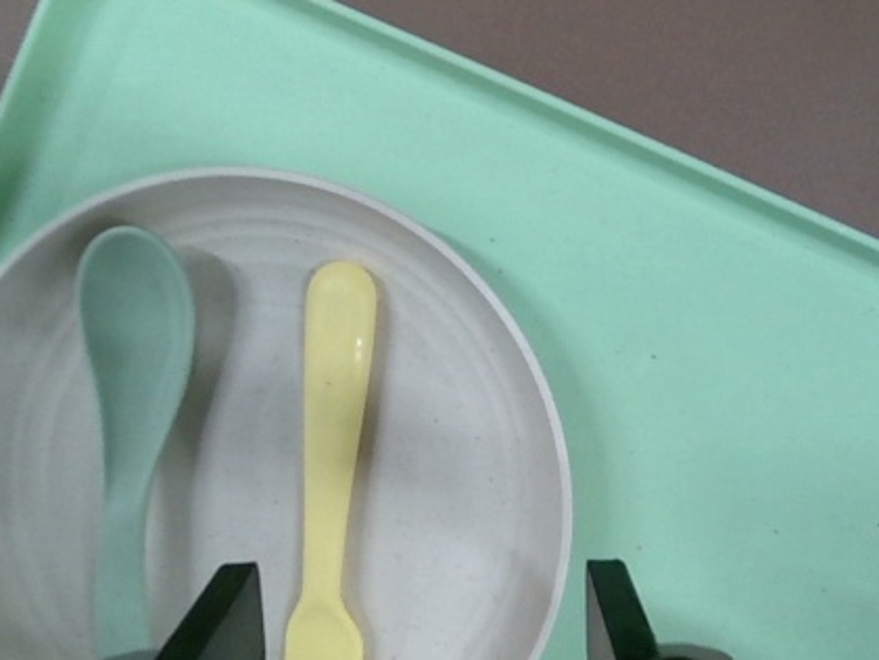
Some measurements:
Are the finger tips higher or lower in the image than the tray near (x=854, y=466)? Lower.
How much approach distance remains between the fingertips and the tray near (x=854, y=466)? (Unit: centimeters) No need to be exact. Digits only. 8
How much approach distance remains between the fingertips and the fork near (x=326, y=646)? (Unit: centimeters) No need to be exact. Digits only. 8
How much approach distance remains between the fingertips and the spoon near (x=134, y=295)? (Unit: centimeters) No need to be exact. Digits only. 8
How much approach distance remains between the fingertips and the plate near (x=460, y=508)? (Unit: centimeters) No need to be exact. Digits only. 9
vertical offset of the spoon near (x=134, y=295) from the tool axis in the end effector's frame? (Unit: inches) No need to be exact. up by 2
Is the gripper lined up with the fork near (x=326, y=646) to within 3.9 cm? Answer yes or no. No.
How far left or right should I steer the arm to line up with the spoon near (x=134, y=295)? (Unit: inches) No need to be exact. left by 4
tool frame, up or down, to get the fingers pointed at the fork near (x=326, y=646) down
